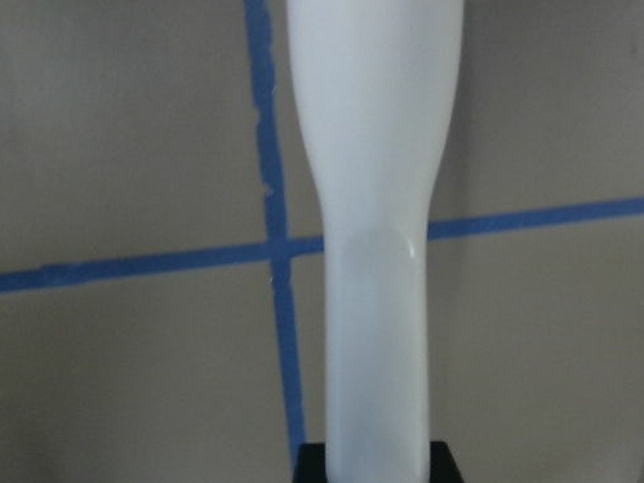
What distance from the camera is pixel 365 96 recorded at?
0.384 ft

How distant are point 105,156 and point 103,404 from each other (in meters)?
0.13

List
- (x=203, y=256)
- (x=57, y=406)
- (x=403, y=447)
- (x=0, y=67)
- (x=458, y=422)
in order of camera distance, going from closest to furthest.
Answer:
(x=403, y=447), (x=0, y=67), (x=203, y=256), (x=57, y=406), (x=458, y=422)

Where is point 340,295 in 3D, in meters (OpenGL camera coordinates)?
(0.004, -0.011, -0.123)

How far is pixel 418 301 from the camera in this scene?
0.12m

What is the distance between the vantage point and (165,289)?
0.902ft

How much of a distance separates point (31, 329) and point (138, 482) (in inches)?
4.38

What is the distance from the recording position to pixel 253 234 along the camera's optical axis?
0.27 meters

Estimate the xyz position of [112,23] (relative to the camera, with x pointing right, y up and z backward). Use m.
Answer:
(-0.076, 0.079, -0.222)

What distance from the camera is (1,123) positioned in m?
0.23

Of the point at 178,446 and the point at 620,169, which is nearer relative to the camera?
the point at 620,169

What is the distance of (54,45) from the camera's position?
0.727 feet

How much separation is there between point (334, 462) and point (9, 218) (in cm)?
18.7

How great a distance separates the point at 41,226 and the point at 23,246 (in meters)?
0.01

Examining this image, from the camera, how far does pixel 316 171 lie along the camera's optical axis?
0.415 feet

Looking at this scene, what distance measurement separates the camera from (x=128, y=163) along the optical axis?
246 mm

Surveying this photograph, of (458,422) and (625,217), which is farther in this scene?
(458,422)

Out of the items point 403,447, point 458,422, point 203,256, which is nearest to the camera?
point 403,447

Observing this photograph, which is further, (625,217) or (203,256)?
(625,217)

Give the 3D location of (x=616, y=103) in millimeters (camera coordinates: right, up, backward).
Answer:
(134, 63, -274)

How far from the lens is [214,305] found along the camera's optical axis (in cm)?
28.3

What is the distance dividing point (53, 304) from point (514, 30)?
231 millimetres

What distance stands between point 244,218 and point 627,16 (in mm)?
185
